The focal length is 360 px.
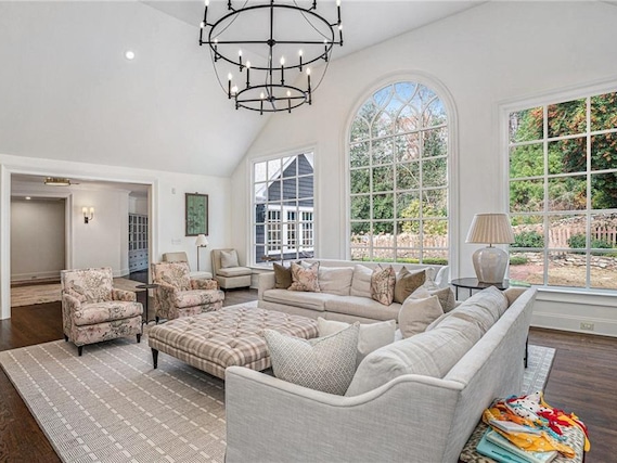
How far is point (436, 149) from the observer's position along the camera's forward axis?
5.22 m

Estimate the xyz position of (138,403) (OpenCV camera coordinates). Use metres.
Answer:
(-1.24, 1.26, 2.66)

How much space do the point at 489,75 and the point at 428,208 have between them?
6.29 feet

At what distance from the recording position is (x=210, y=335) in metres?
2.99

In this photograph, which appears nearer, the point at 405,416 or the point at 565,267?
the point at 405,416

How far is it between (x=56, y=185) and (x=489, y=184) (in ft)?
29.3

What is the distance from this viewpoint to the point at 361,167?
5993mm

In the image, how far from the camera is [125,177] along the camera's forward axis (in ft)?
21.9

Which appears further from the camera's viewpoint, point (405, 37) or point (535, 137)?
point (405, 37)

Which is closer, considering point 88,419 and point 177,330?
point 88,419

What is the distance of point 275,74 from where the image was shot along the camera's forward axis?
670cm

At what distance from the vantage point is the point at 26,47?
441cm

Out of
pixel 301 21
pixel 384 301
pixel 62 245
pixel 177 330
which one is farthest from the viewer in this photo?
pixel 62 245

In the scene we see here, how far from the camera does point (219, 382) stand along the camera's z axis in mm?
3044

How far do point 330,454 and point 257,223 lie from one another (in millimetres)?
6840

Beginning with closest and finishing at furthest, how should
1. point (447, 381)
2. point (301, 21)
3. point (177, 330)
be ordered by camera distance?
point (447, 381) < point (177, 330) < point (301, 21)

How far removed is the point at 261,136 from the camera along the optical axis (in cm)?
757

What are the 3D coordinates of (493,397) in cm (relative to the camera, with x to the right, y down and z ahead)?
(80, 71, 153)

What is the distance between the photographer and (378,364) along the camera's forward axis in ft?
4.03

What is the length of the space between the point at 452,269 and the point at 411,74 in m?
2.94

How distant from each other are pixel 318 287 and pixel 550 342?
2702 millimetres

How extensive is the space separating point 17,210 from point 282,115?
757 centimetres

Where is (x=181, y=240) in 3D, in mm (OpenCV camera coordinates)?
(-2619, 180, 7524)
